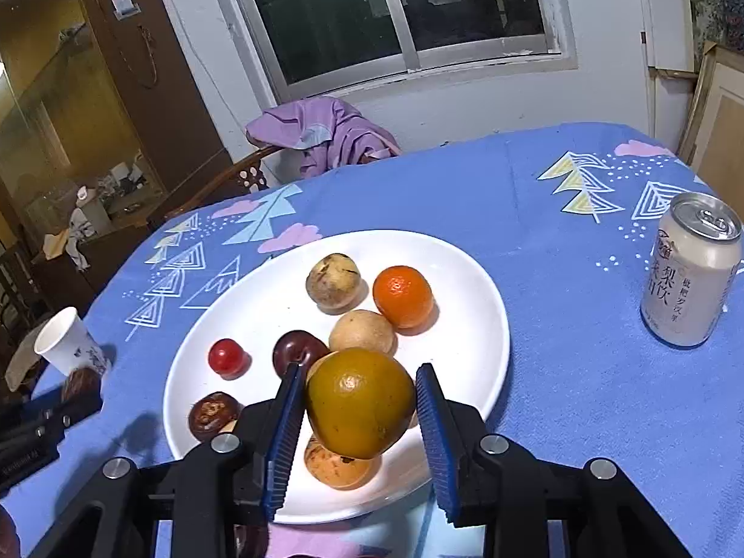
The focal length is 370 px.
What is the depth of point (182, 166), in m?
1.185
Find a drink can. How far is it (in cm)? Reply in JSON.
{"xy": [669, 310], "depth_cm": 17.8}
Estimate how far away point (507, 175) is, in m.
0.406
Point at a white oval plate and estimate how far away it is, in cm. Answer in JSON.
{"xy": [468, 341], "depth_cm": 24.2}
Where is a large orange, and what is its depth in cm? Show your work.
Position in the image: (401, 291)
Edge pixels: (383, 271), (424, 321)
Size in pixels = √((424 - 383)² + (321 - 271)²) = 65 px
Physical size ≈ 4.5 cm
Distance = focal length × physical size / size in pixels = 370 × 4.5 / 65 = 25.6 cm
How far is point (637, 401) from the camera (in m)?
0.175
